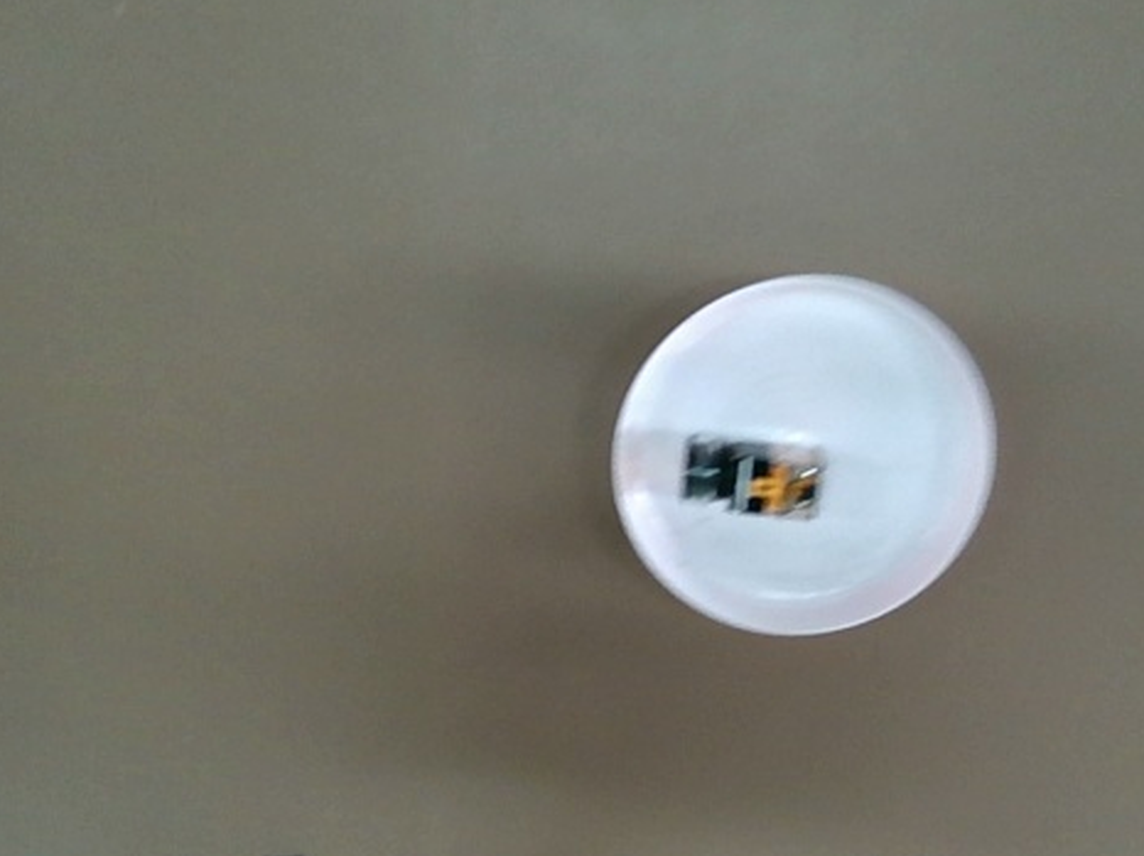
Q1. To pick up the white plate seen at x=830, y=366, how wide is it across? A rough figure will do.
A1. 19 centimeters wide.

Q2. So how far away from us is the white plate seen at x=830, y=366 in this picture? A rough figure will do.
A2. The depth is 46 centimeters.

